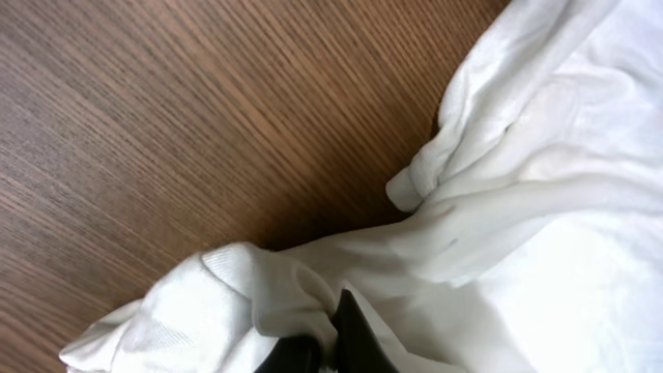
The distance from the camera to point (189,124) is 12.7 cm.
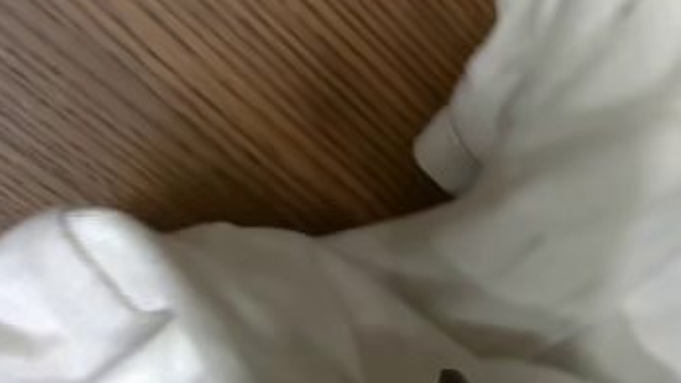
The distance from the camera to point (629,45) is 13.5 cm.
